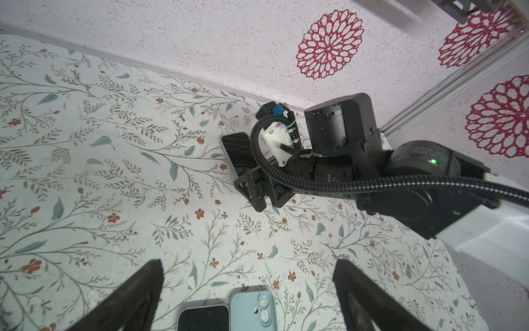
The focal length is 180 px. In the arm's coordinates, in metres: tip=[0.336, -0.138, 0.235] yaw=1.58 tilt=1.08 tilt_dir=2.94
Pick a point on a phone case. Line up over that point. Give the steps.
Phone case: at (252, 306)
Going straight down, the gripper lands at: (191, 286)
Error right in the image ≈ 0.099 m
Error up in the image ≈ -0.026 m
Image right, in the arm's axes = (cos(yaw), sin(yaw)) = (cos(1.58), sin(1.58)) = (-0.009, 1.000)
Image up, in the arm's axes = (-sin(yaw), cos(yaw)) = (-1.000, -0.009)
Move = error right × image right + error up × image up = 0.099 × (-0.009, 1.000) + (-0.026) × (-1.000, -0.009) = (0.025, 0.099) m
New position = tip + move = (0.336, -0.138) + (0.025, 0.099) = (0.361, -0.039) m
Length of the move = √(0.025² + 0.099²) = 0.102 m
Already lined up (within 0.02 m)? 0.102 ≥ 0.02, so no
